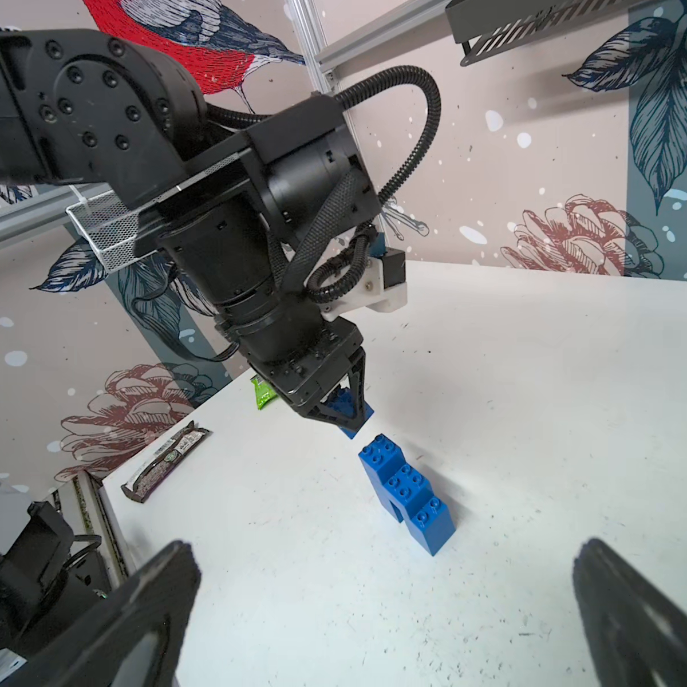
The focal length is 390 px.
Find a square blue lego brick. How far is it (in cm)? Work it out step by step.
Pixel: (431, 528)
Endpoints: (417, 541), (448, 510)
Span in pixels = sqrt((448 - 417)**2 + (541 - 510)**2) = 44 px
True span ~ 3.7 cm
Depth = focal length * true span / span in pixels = 390 * 3.7 / 44 = 32.8 cm
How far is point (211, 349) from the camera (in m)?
0.758
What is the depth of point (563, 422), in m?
0.423
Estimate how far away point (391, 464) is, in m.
0.361
